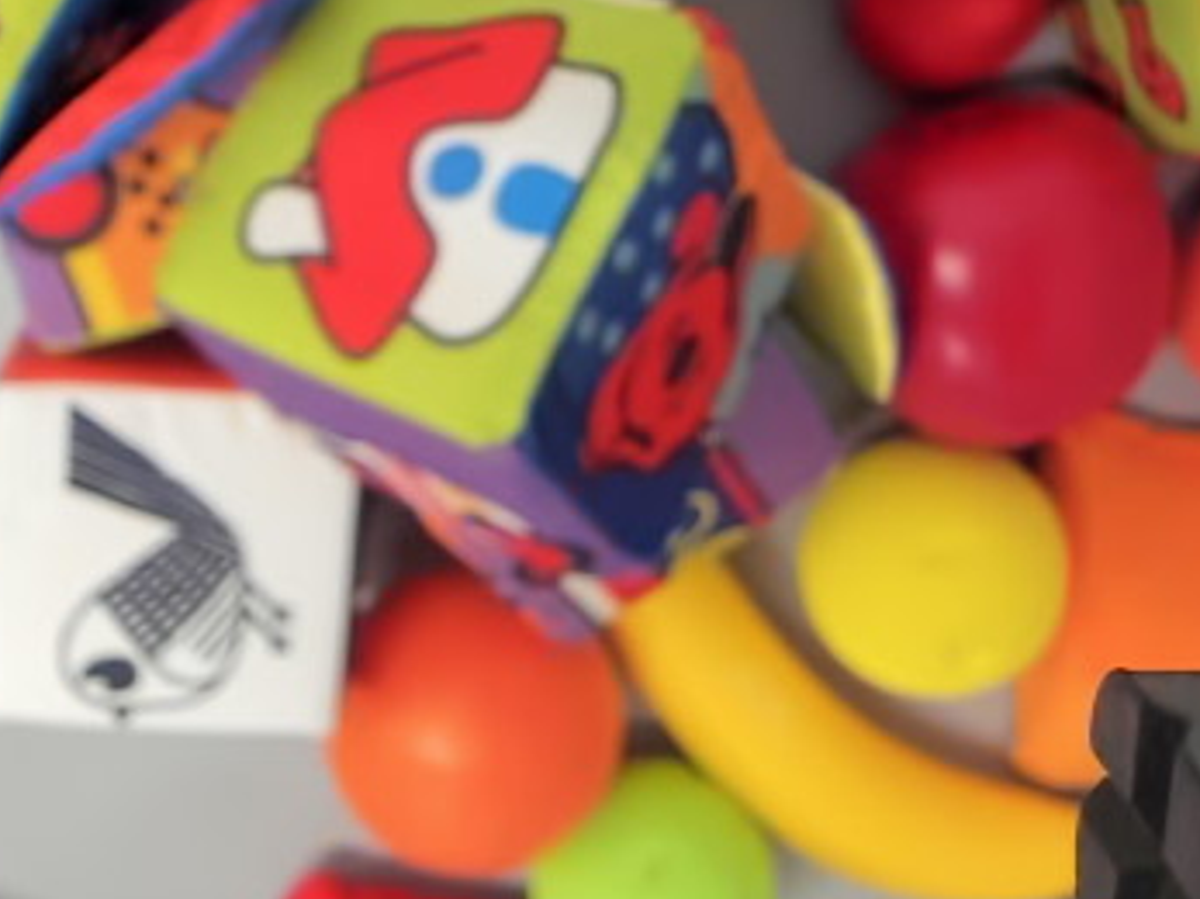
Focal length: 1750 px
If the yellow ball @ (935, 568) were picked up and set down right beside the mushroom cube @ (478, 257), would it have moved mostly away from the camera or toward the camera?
toward the camera
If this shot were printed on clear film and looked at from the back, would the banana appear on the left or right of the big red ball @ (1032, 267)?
right
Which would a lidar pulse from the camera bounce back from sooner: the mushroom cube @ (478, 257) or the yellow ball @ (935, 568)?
the mushroom cube
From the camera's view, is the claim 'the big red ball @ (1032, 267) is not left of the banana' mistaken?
no
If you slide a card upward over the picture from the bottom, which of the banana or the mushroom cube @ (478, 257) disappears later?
the mushroom cube
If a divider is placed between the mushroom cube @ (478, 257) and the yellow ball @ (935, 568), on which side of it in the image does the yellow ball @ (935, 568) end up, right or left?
right
